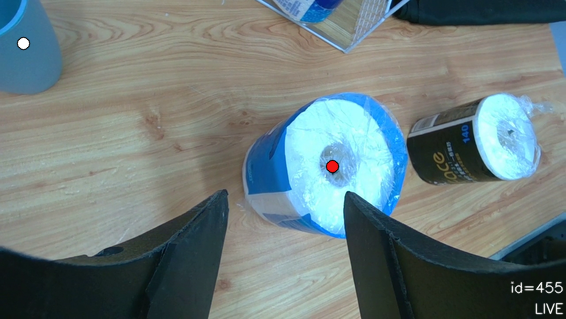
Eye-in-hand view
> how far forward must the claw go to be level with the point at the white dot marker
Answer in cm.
8.6 cm.
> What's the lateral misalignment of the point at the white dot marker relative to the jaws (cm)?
16.2 cm to the left.
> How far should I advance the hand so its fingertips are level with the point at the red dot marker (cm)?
5.3 cm.
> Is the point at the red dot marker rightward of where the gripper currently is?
Yes.
